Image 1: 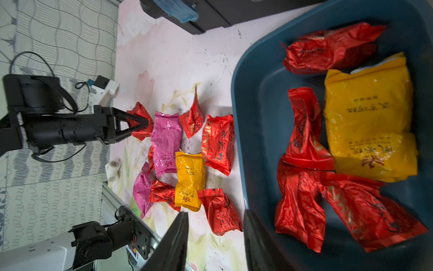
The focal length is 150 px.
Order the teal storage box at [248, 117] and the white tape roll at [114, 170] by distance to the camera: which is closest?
teal storage box
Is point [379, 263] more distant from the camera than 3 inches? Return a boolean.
true
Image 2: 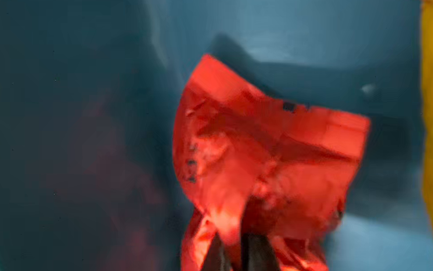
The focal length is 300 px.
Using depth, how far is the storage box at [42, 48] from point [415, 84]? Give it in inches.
3.9
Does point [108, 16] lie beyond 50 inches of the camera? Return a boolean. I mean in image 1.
false
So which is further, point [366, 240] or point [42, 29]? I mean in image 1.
point [42, 29]
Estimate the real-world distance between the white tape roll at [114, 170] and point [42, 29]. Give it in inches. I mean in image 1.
19.2
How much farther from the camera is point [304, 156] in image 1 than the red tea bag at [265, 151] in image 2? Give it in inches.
3.7
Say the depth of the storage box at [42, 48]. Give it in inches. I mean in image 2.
3.0
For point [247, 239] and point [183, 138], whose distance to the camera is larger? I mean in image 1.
point [183, 138]
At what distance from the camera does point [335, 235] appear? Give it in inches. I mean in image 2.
4.5
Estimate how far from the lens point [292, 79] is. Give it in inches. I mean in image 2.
3.8
